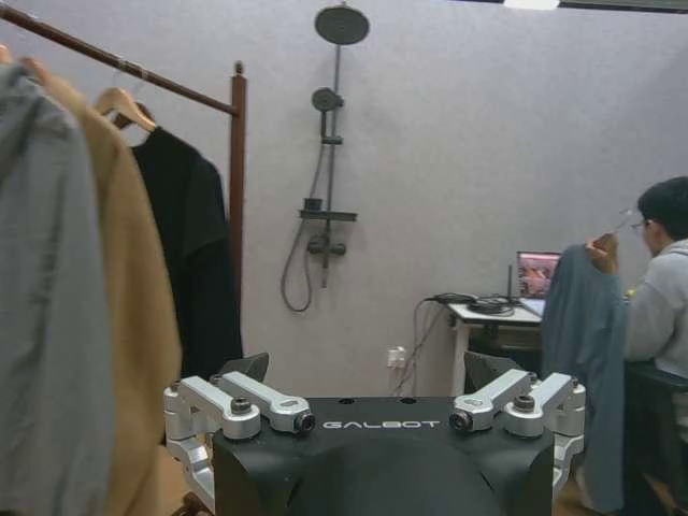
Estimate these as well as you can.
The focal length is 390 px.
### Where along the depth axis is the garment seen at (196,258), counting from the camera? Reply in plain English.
From the viewpoint of this photo, the garment seen at (196,258) is 85.7 centimetres away.

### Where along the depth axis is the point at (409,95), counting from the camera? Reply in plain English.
From the viewpoint of this photo, the point at (409,95) is 198.1 centimetres away.

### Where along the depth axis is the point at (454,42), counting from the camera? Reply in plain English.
From the viewpoint of this photo, the point at (454,42) is 196.1 centimetres away.

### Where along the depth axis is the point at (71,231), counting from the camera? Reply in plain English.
From the viewpoint of this photo, the point at (71,231) is 58.0 centimetres away.

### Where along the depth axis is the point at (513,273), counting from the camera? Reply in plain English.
From the viewpoint of this photo, the point at (513,273) is 206.5 centimetres away.

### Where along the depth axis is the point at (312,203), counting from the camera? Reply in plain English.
From the viewpoint of this photo, the point at (312,203) is 191.9 centimetres away.

